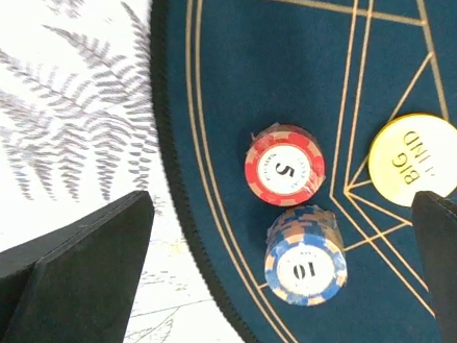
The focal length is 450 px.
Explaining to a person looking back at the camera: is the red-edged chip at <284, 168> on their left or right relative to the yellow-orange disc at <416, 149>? right
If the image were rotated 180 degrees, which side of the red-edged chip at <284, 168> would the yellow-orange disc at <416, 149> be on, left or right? left
